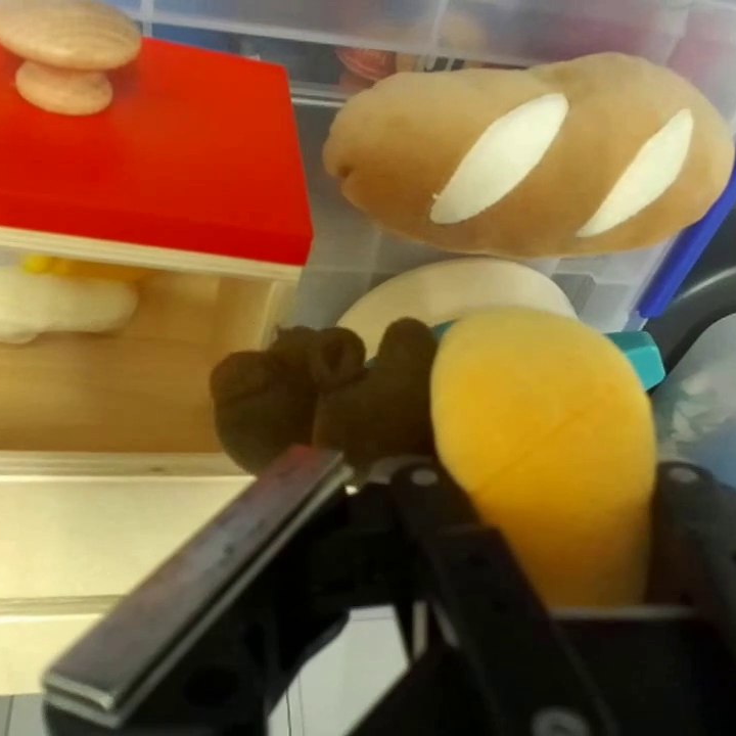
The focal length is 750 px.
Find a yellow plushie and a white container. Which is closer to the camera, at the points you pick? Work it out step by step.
Yellow plushie: pixel (549, 409), depth: about 13.1 cm
White container: pixel (447, 291), depth: about 28.8 cm
Compare the depths: 13.1 < 28.8
Closer to the camera: yellow plushie
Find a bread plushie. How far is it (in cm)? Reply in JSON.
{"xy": [527, 153], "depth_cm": 21.3}
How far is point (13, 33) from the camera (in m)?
0.161
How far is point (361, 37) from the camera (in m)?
0.232
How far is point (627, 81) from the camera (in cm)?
22.3
